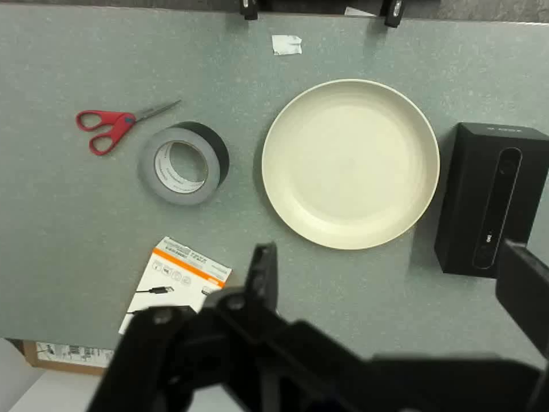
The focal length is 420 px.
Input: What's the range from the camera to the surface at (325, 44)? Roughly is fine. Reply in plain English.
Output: The surface at (325, 44) sits about 57 cm away.
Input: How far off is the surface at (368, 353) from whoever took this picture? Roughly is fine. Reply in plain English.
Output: It's roughly 74 cm from the lens.
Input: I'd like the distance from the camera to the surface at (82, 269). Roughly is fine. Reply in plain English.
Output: 78 cm or so.
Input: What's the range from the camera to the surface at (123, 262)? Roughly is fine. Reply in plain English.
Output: Maybe 76 cm.
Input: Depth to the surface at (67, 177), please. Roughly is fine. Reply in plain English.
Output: It's 72 cm away.
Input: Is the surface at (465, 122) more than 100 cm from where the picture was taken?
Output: no
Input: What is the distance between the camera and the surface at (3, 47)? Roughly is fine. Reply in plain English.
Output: Depth: 66 cm.
